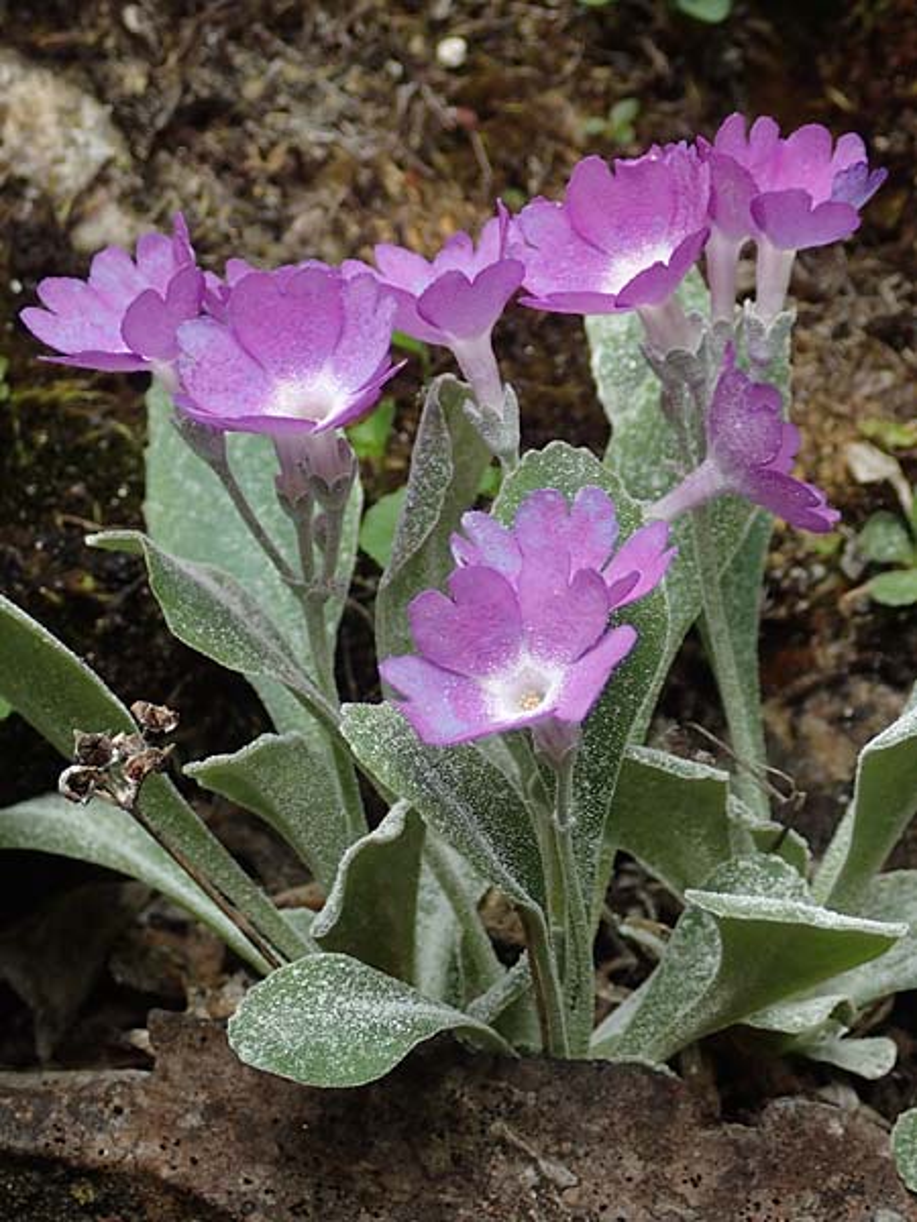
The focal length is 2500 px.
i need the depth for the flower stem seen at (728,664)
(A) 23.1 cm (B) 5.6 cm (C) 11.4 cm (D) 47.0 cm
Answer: A
